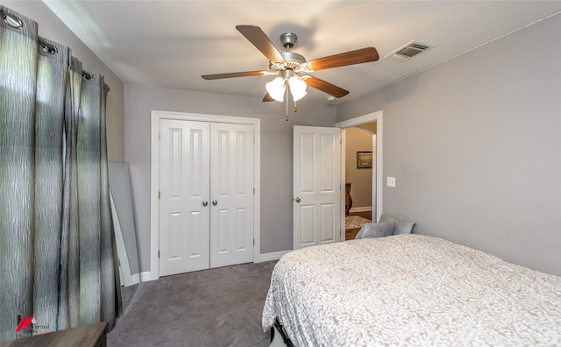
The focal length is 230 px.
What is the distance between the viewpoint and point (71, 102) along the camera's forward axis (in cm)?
151

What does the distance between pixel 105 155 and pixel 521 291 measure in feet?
9.71

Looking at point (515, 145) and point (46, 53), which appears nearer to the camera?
point (46, 53)

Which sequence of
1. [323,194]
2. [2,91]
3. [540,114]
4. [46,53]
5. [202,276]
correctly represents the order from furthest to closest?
[323,194] > [202,276] > [540,114] > [46,53] > [2,91]

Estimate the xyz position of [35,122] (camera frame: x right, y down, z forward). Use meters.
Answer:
(-1.33, -0.28, 1.23)

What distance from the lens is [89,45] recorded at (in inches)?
76.4

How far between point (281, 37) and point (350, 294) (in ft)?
5.85

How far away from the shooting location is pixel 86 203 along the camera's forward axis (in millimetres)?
1679

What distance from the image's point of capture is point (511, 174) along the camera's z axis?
1708mm

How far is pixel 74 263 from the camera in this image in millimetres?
1512

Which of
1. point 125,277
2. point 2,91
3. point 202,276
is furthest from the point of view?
point 202,276

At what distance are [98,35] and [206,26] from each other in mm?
902

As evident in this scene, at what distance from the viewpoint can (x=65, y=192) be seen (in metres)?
1.43

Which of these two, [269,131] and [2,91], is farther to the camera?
[269,131]

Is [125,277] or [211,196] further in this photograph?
[211,196]

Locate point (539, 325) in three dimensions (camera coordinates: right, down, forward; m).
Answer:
(1.07, 0.63, 0.94)

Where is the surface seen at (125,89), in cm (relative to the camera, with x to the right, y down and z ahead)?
(-191, -103, 280)

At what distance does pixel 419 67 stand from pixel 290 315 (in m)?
2.54

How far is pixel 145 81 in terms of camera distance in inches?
108

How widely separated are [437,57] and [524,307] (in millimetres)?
2018

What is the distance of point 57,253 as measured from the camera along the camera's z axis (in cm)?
138

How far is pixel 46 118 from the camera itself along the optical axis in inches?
51.9

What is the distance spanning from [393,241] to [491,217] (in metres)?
0.77
